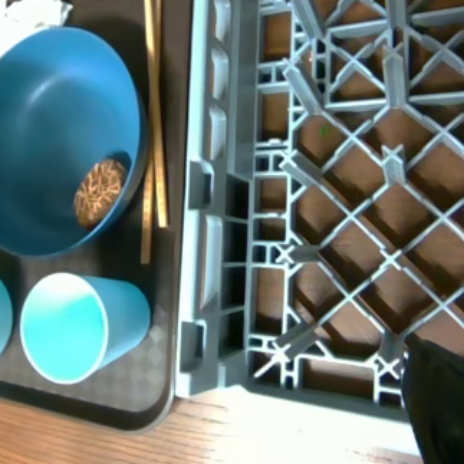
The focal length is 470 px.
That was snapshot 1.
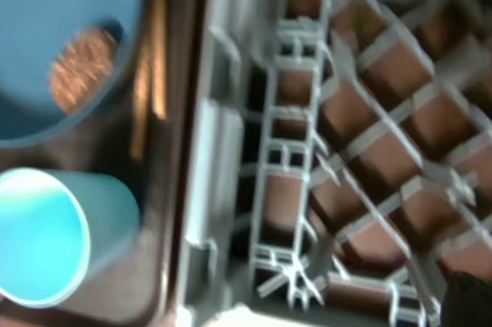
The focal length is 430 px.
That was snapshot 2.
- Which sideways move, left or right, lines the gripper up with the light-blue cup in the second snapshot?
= left
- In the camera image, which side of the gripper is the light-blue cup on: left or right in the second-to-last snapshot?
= left
